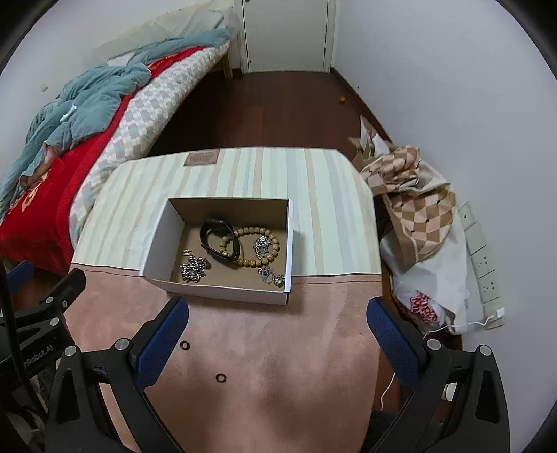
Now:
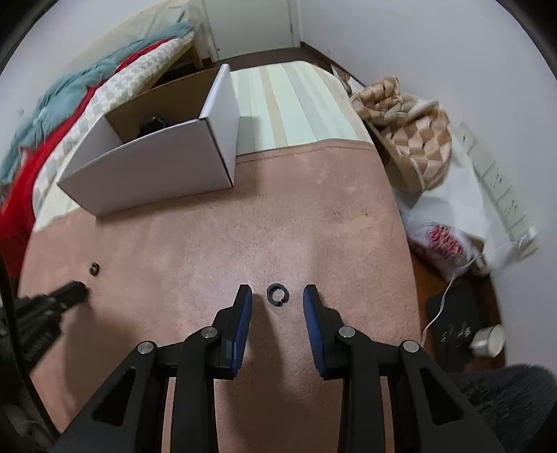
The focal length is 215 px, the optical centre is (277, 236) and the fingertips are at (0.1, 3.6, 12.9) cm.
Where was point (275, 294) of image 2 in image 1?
[306, 375]
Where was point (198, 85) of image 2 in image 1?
[265, 207]
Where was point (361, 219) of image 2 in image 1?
[357, 336]
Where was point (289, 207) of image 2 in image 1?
[319, 325]
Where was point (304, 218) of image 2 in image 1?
[326, 333]
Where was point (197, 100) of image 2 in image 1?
[261, 215]
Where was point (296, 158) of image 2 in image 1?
[328, 287]
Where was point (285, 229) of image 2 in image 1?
[315, 338]
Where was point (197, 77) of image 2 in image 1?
[266, 202]
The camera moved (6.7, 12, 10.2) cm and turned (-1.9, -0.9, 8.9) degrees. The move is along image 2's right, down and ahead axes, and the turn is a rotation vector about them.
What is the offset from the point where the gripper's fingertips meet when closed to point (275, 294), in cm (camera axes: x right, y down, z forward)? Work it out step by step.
Same point in image 1: (306, 375)
Lens distortion: too large to triangulate
Depth ~ 13.3 cm
Right of the camera = (x - centre x) * depth / focal length = (275 - 277) * 13.3 / 215 = -0.1 cm
Down from the camera = (y - centre y) * depth / focal length = (294 - 236) * 13.3 / 215 = 3.6 cm
From the fingertips = (right, down, depth) - fingertips = (-0.1, 3.6, 13.3) - (0.1, 3.6, 12.9) = (-0.2, 0.0, 0.4) cm
If I closed now, would that point be between the fingertips? yes
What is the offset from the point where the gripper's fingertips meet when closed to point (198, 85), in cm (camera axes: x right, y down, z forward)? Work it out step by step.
Same point in image 1: (265, 207)
Lens distortion: too large to triangulate
Depth ~ 18.1 cm
Right of the camera ~ -8.7 cm
Down from the camera ~ -16.6 cm
From the fingertips = (right, down, depth) - fingertips = (-8.7, -16.6, 18.1) - (0.1, 3.6, 12.9) = (-8.8, -20.2, 5.2) cm
If I closed now, would that point be between the fingertips? no
